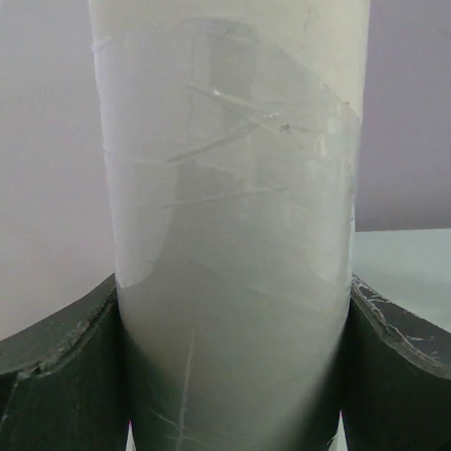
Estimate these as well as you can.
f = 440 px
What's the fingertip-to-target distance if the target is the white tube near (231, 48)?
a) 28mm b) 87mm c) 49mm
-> b
